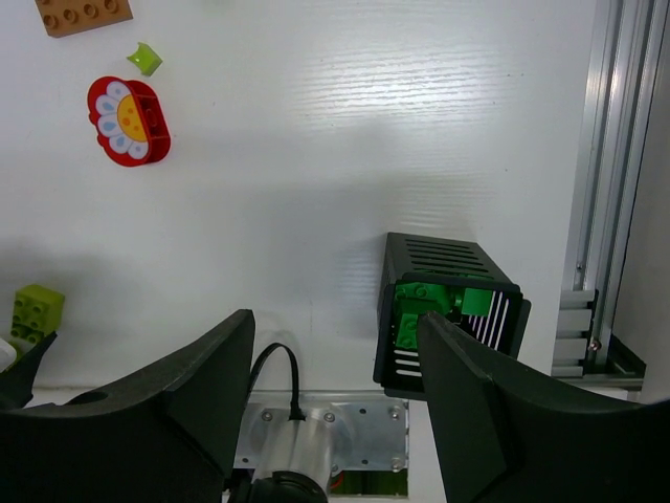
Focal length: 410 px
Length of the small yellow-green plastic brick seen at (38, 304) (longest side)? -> Maybe 0.052 meters.
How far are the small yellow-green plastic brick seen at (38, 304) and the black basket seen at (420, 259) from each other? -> ~0.332 meters
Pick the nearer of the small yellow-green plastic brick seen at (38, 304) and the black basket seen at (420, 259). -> The black basket is closest.
